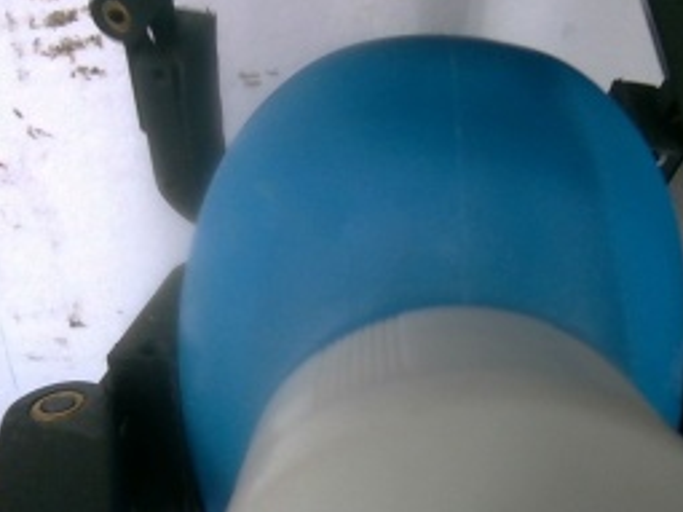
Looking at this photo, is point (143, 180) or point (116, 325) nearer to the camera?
point (143, 180)

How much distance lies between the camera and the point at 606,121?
0.287 feet

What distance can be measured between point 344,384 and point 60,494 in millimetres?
37

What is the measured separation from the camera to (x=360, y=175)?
0.264ft

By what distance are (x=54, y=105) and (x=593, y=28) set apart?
0.218m

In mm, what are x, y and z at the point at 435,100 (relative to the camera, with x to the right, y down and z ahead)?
(13, -22, 84)

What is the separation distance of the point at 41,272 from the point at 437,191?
24.7cm

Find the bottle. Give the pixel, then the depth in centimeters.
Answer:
(435, 210), 7.8 centimeters

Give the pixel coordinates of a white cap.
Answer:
(488, 491)

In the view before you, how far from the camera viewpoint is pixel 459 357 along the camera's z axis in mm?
63

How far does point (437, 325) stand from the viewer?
0.069 m

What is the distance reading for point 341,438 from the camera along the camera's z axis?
57 millimetres

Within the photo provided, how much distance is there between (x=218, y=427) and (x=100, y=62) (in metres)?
0.202

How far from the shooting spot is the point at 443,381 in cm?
6.0

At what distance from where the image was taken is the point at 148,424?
0.093m

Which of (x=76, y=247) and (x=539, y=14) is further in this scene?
(x=76, y=247)

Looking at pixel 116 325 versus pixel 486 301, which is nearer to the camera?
pixel 486 301

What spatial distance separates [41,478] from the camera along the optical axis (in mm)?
70

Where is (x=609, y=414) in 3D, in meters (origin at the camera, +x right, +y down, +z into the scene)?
(0.026, 0.016, 0.057)
